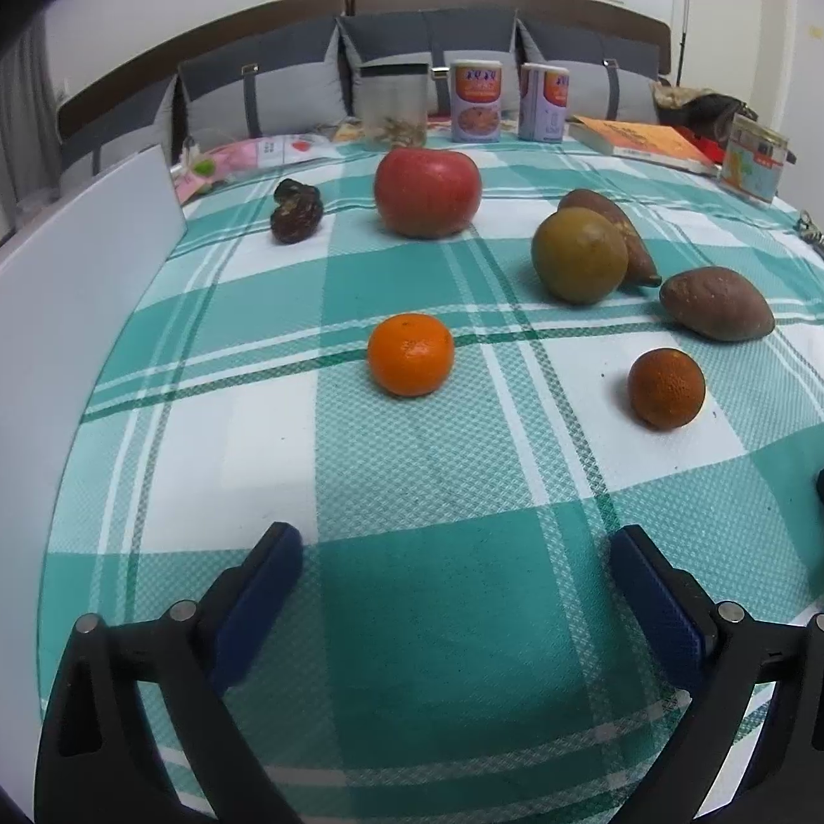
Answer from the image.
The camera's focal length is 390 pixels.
**If a loop walks image rows from top to bottom, which of the red apple or the bright tangerine at (410, 355) does it hit first?**
the red apple

**If the screen darkens row by row starting at the bottom, which of the bright tangerine at (410, 355) or the red apple goes dark first?**
the bright tangerine

